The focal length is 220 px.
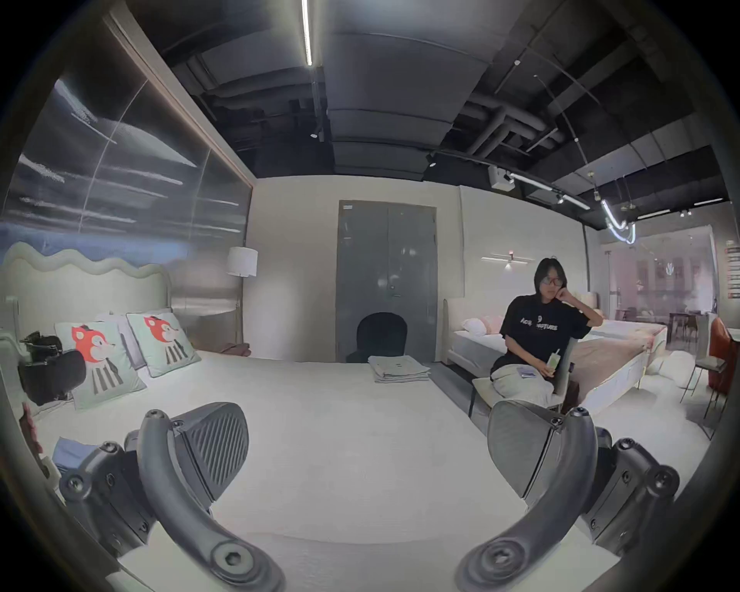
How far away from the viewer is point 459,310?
290.6cm

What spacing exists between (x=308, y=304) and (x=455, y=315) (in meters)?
2.045

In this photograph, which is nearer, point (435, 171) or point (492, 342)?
point (492, 342)

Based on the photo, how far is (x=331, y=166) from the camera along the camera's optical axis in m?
2.994

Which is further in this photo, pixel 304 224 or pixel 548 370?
pixel 304 224

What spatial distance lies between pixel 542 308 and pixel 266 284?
3125mm

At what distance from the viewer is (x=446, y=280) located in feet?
10.233

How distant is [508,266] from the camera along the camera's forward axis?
3.167 metres

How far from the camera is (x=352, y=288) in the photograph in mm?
3013

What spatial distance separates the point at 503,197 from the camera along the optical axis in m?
3.196

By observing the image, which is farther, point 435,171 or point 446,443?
point 435,171

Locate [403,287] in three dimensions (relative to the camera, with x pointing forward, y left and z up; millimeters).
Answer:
(3074, -473, 142)

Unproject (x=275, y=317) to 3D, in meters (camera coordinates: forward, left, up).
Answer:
(2.892, 1.325, -0.277)

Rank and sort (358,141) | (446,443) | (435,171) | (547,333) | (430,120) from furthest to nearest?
1. (435,171)
2. (358,141)
3. (430,120)
4. (547,333)
5. (446,443)

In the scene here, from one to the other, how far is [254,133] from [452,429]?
14.975 ft

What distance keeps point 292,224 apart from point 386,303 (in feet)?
5.842

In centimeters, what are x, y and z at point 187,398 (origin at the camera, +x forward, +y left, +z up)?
(65.0, 77.2, -42.9)

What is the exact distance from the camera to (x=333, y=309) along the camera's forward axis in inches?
116.87

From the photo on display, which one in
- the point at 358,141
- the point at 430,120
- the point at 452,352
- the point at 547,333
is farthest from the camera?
the point at 452,352

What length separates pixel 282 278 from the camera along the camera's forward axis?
2.912m

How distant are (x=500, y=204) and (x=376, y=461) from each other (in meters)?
4.107

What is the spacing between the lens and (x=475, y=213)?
3145 mm

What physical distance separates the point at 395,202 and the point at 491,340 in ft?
7.599
